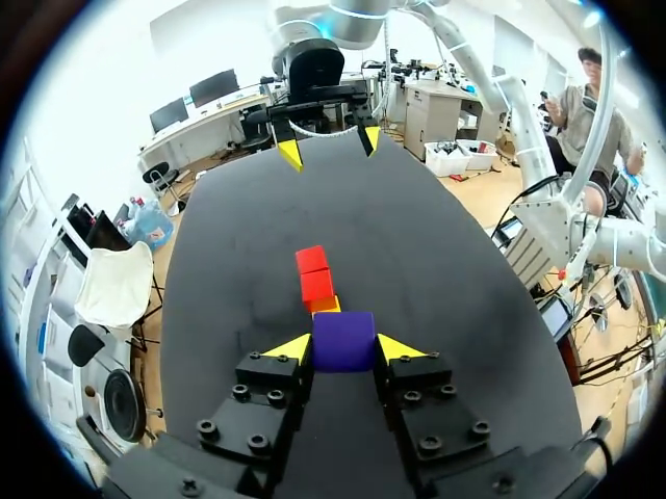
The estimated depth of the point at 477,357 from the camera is 251 mm.
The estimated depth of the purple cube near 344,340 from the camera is 100 mm.
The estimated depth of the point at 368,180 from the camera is 509 mm.
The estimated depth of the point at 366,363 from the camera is 96 mm.
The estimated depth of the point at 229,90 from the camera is 1899 mm.
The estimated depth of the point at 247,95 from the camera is 1868 mm.
